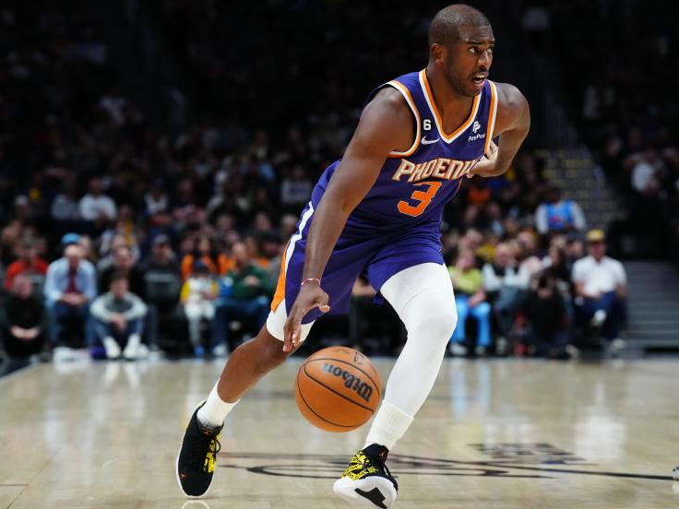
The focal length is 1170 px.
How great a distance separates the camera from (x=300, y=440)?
683 cm

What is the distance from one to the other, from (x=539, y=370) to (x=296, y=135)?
7194 millimetres

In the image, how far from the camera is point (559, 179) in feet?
61.0

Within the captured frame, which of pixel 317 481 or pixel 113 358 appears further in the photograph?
pixel 113 358

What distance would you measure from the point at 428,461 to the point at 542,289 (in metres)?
8.10

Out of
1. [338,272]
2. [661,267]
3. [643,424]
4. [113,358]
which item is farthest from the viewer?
[661,267]

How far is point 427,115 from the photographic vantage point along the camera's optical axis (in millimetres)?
4633

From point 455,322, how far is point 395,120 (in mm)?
833

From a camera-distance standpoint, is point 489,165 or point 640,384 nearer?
point 489,165

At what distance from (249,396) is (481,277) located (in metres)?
5.31

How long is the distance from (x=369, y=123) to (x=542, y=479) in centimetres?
196

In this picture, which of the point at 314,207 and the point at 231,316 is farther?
the point at 231,316

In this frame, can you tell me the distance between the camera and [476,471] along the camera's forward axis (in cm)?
564

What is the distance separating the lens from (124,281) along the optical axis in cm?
1357

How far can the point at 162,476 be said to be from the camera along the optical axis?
18.3 ft

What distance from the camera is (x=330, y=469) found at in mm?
5713

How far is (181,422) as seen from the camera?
7732 millimetres

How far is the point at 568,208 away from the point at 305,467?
10785 mm

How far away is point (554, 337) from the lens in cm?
1394

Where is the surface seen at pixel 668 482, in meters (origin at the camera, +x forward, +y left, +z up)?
(5.32, -1.50, -1.04)

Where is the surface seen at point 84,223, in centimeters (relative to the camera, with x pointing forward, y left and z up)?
(1565, 338, 41)

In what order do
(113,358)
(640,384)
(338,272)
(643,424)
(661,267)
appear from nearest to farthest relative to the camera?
(338,272)
(643,424)
(640,384)
(113,358)
(661,267)

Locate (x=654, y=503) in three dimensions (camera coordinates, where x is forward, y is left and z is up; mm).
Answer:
(4772, -1287, -1019)
